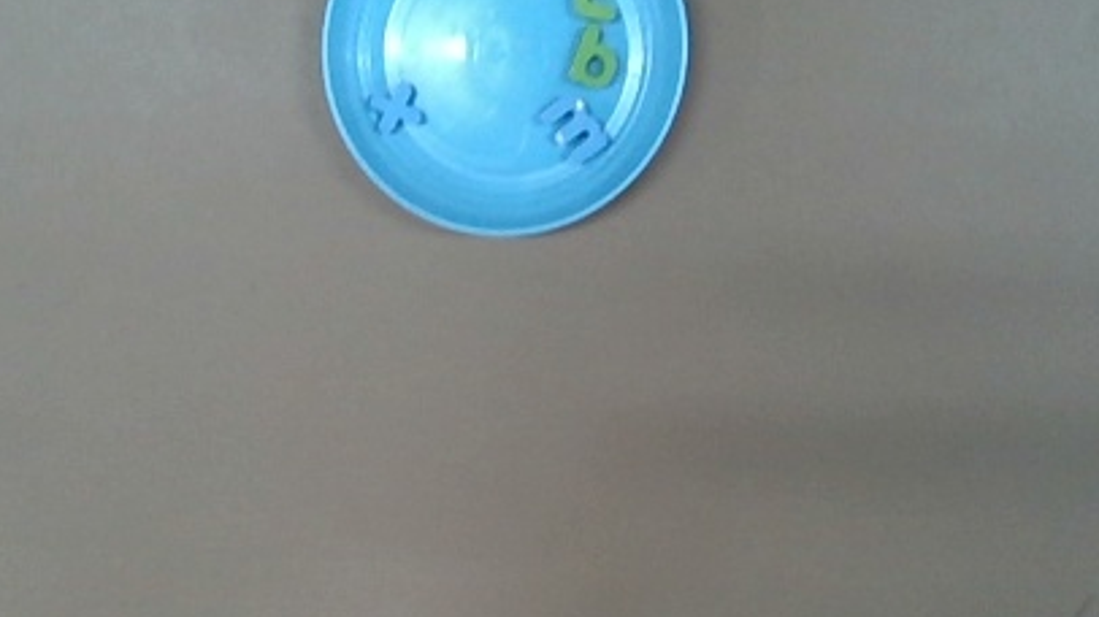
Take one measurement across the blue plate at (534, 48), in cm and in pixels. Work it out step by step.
Real size: about 20.0 cm
Edges: (323, 48), (688, 48)
Apparent size = 688 - 323 = 365 px
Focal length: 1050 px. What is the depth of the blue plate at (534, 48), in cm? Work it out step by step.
Distance = focal length * real size / apparent size = 1050 * 20.0 / 365 = 57.5 cm
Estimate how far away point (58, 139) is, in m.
0.63
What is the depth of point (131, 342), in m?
0.65
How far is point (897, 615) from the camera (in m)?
0.64
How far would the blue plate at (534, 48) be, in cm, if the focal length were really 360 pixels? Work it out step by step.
Distance = focal length * real size / apparent size = 360 * 20.0 / 365 = 19.7 cm
